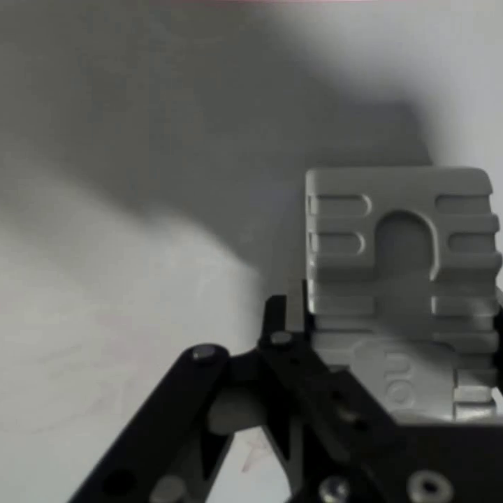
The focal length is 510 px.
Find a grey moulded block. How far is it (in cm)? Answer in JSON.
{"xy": [403, 257], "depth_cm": 14.8}
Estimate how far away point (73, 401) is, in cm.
20.1
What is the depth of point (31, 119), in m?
0.176
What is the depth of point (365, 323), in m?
0.145
